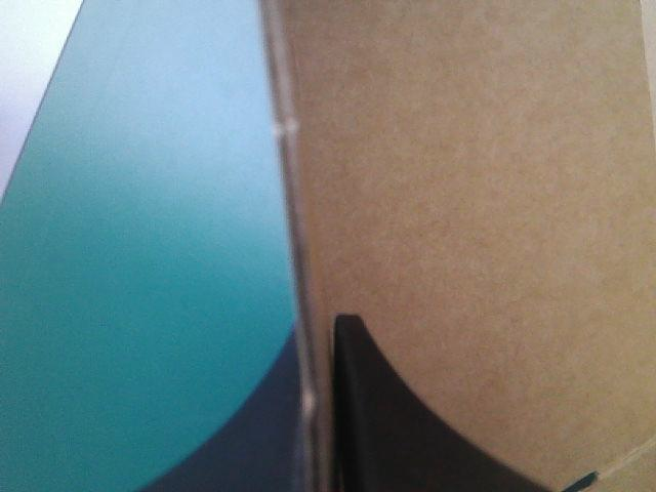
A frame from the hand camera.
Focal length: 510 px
1. Any idea how far the surface at 260,391 is from the surface at 431,455 in meters?
0.031 metres.
2. From this vantage point, how far off is the surface at 260,391 in meters?
0.085 metres.
3. For this image, determine the depth of the surface at 283,476. Measure in meters.
0.060 metres.
4. Estimate how far from the lens the surface at 357,339 is. Measure in meters.
0.102 metres.
5. Camera-to-surface at 231,456 range in meters?
0.066 metres.
6. From the camera, how far is the surface at 350,341 in meters?
0.101 metres.
